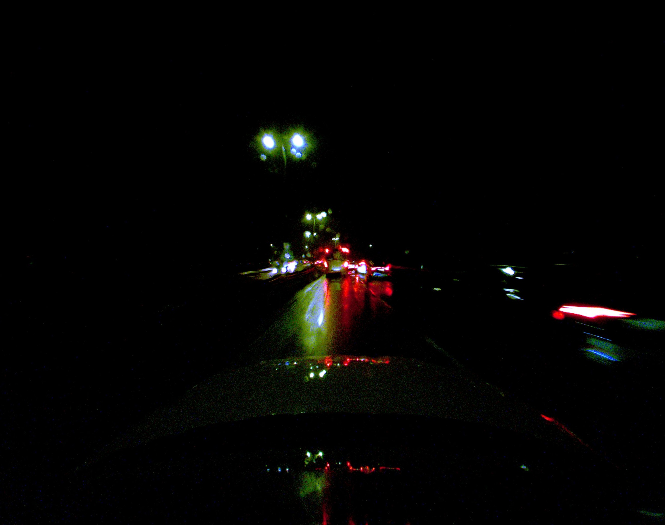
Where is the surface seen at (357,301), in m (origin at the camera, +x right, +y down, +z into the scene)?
(0.80, 1.59, 9.90)

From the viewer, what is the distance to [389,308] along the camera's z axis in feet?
27.1

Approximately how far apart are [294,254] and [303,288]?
3.72 meters

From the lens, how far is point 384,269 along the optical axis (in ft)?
68.4

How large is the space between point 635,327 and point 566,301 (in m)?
0.65

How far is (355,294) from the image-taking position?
11951 mm

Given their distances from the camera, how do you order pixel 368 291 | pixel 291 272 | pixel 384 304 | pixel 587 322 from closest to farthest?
pixel 587 322
pixel 384 304
pixel 368 291
pixel 291 272

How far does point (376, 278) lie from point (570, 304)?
58.1 feet

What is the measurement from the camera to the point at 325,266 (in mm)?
27186

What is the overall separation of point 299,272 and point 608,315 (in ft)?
62.0

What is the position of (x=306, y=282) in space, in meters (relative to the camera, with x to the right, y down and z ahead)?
(-2.34, 1.64, 19.22)

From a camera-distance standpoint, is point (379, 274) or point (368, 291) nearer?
point (368, 291)

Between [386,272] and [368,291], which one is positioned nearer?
[368,291]

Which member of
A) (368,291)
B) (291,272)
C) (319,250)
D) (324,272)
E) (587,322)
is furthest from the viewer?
(319,250)

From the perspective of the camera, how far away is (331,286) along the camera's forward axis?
27037 millimetres

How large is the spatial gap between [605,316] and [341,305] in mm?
6741

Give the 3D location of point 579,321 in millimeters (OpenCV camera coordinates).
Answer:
(2937, 726, 3018)

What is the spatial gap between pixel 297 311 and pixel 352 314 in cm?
182

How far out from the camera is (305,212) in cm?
1758

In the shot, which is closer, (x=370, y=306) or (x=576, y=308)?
(x=576, y=308)

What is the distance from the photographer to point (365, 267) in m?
34.0

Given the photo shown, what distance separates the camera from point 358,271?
1336 inches

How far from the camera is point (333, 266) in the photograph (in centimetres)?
2717
